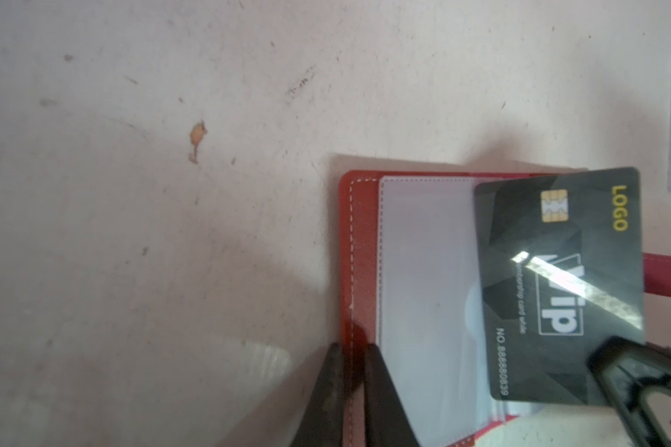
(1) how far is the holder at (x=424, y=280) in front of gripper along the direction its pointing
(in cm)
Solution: 2.0
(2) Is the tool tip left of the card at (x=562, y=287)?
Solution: Yes
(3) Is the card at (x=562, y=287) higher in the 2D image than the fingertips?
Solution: Yes
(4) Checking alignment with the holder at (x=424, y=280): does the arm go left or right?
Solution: right
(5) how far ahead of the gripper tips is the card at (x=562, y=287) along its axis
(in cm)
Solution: 2.3
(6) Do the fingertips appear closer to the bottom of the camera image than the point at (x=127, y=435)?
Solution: No
